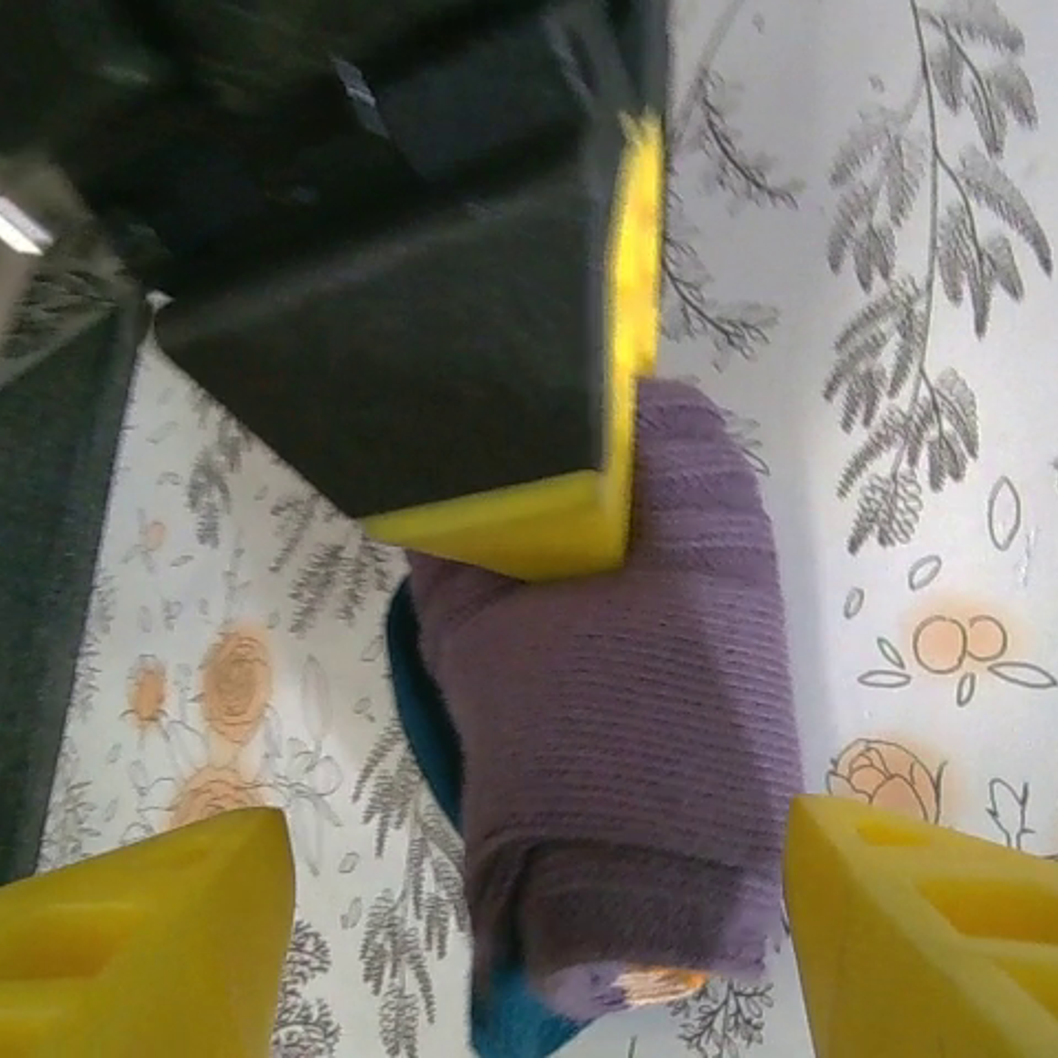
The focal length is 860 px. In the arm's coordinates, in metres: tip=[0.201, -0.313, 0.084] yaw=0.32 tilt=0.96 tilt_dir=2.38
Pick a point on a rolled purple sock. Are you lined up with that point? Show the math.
Rolled purple sock: pixel (629, 706)
Spot straight below the gripper: (584, 844)
Gap right in the picture ≈ 0.004 m
Gap up in the picture ≈ 0.016 m
Picture right, in the arm's axes = (cos(yaw), sin(yaw)) = (cos(0.32), sin(0.32)) = (0.949, 0.315)
Picture up, in the arm's axes = (-sin(yaw), cos(yaw)) = (-0.315, 0.949)
Move = gap right × picture right + gap up × picture up = 0.004 × (0.949, 0.315) + 0.016 × (-0.315, 0.949) = (-0.001, 0.016) m
Target = tip + move = (0.201, -0.313) + (-0.001, 0.016) = (0.200, -0.297) m
Distance to move = √((-0.001)² + 0.016²) = 0.016 m
Lined up (within 0.02 m)? 0.016 < 0.02, so yes
